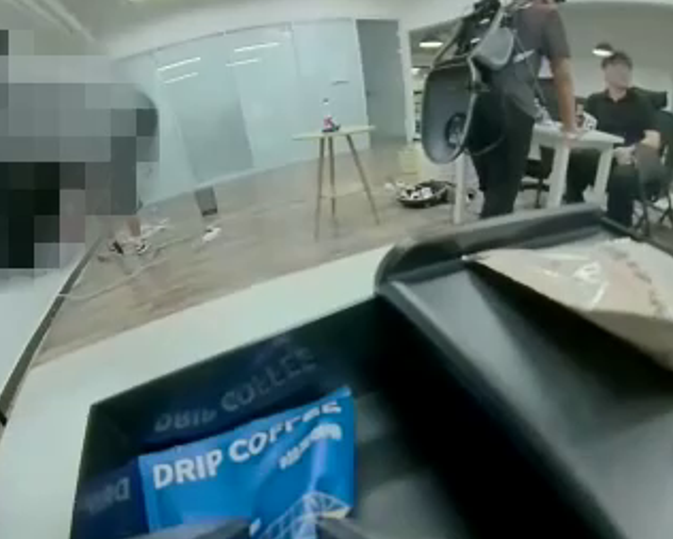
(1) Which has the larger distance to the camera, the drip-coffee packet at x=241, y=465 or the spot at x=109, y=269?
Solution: the spot at x=109, y=269
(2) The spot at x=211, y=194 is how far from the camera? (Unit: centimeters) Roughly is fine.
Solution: 346 centimeters
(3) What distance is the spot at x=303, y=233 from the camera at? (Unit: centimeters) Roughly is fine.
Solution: 260 centimeters
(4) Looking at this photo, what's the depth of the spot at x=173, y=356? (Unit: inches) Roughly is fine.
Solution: 8 inches
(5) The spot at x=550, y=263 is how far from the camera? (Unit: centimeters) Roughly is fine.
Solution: 11 centimeters
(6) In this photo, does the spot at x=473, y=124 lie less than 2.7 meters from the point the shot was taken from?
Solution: yes
